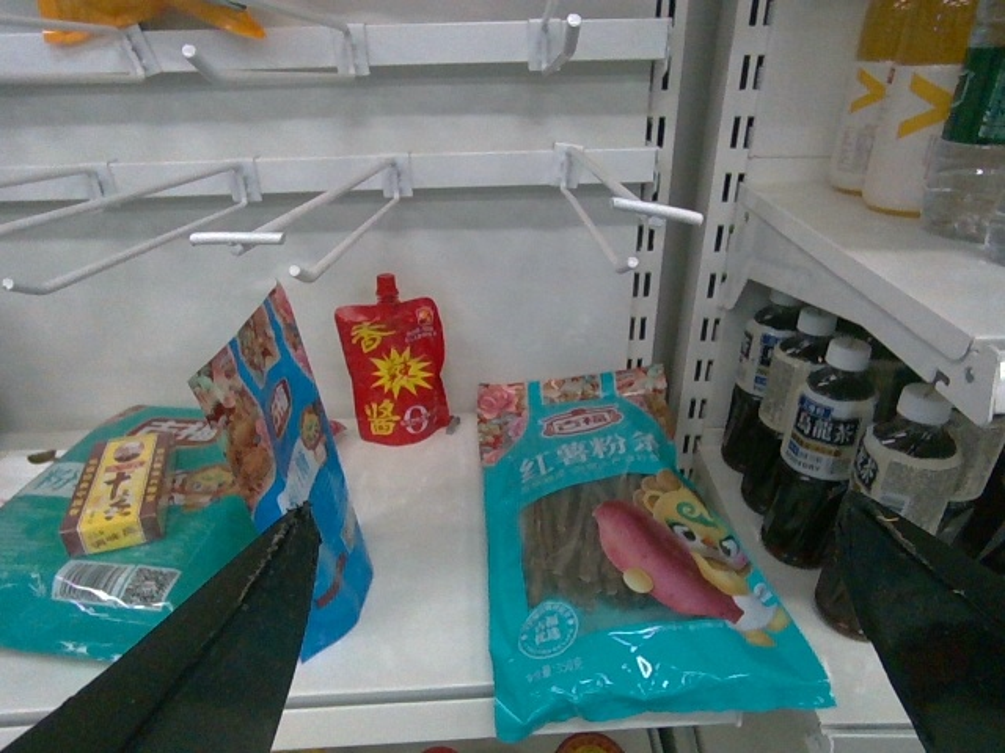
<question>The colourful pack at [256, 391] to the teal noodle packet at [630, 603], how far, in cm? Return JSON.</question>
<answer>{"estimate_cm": 26.7}</answer>
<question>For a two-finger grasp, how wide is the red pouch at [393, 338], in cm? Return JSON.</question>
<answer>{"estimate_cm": 9.4}</answer>
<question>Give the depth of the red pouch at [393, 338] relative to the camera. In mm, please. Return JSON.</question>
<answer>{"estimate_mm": 604}</answer>
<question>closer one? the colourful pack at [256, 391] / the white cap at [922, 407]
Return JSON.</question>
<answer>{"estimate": "colourful pack"}</answer>
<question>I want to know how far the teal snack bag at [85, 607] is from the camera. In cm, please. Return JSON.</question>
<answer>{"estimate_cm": 40.5}</answer>
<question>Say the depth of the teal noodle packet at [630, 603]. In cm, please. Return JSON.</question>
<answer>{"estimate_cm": 41.0}</answer>
